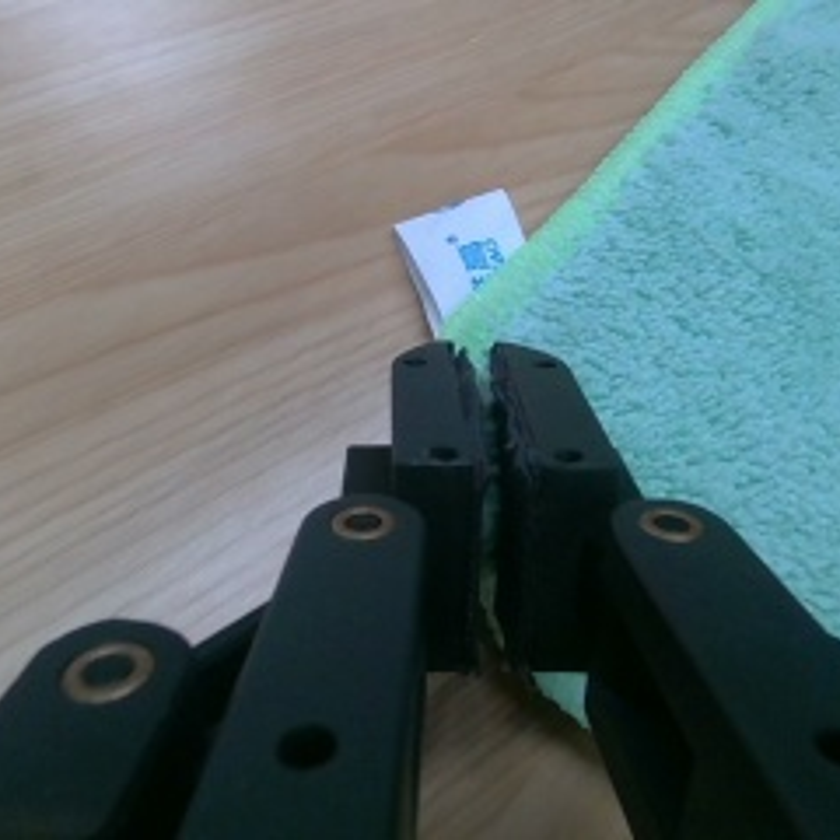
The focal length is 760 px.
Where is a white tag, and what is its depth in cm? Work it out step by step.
Position in the image: (463, 239)
Edge pixels: (413, 280), (521, 241)
Size in pixels = √((521 − 413)² + (280 − 241)²) = 115 px
True size ≈ 1.9 cm
Distance = focal length × true size / size in pixels = 760 × 1.9 / 115 = 12.6 cm
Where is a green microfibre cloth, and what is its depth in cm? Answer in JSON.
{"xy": [838, 288], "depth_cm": 12.6}
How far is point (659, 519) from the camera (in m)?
0.075
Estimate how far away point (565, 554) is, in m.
0.079
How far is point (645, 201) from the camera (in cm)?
13.2
